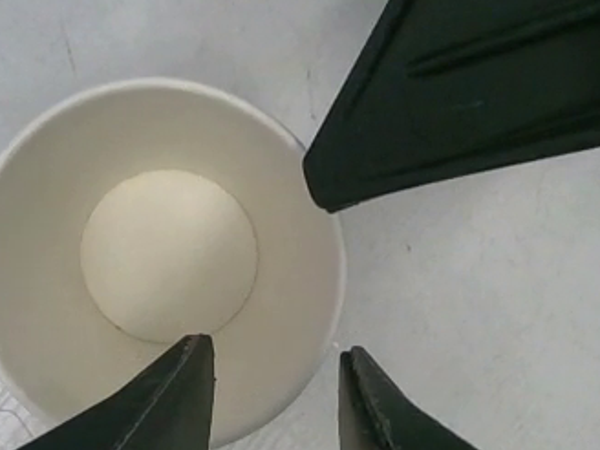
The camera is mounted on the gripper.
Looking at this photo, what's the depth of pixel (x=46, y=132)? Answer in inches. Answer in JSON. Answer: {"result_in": 6.7}
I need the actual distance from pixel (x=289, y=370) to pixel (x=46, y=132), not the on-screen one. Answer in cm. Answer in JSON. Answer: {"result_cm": 8.1}
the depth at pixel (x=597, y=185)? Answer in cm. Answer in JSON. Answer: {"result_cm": 34.1}
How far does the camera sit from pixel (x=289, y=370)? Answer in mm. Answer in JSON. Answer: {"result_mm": 175}
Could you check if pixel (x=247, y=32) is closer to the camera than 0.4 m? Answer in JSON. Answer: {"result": true}
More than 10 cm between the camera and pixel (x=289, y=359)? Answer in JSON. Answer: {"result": true}
